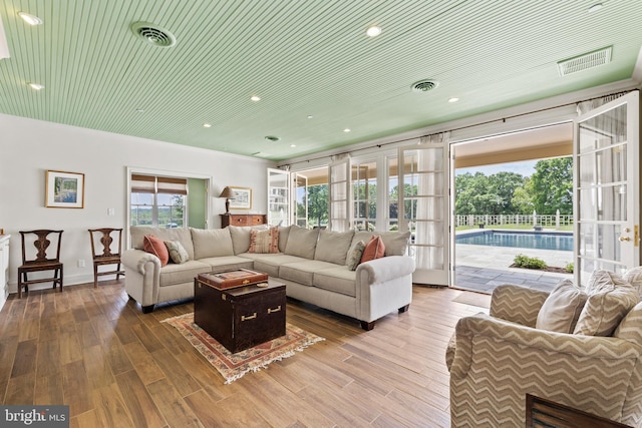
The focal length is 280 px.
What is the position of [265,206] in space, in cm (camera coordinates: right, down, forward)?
(-145, -18, 733)

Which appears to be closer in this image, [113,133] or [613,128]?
[613,128]

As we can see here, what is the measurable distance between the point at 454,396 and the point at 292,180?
19.9 feet

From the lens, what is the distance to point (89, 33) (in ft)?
7.17

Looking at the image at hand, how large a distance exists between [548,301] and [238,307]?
2.07 m

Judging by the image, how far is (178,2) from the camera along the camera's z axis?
6.12ft

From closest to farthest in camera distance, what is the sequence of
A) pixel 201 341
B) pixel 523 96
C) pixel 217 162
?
pixel 201 341 < pixel 523 96 < pixel 217 162

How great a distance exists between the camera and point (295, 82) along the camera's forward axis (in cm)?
304

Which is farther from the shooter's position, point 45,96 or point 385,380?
point 45,96

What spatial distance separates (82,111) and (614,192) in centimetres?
637

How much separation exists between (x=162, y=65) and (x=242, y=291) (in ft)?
7.32

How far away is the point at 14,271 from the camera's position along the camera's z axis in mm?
4098

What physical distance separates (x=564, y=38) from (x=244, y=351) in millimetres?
3609

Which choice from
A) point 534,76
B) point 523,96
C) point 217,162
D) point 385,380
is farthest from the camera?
point 217,162

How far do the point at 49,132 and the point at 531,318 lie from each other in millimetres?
6379

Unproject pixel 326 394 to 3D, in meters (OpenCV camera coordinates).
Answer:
(0.03, 1.13, 1.76)

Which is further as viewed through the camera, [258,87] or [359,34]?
[258,87]

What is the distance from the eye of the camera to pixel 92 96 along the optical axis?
336 cm

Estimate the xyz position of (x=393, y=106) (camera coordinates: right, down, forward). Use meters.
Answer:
(0.97, -1.44, 3.76)

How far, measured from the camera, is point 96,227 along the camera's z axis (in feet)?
15.7

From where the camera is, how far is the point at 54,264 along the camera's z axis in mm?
4074

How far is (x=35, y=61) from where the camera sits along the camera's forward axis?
2584 mm

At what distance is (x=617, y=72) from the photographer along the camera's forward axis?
9.18 feet
